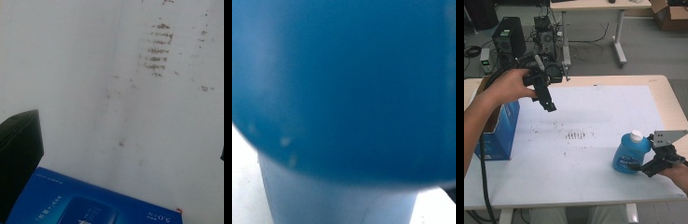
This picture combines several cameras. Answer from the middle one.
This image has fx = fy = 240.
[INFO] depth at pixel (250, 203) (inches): 6
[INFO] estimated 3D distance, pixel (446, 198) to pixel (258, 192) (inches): 5
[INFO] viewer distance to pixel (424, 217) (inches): 7
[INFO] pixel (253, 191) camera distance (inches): 6
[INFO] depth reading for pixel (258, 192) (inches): 6
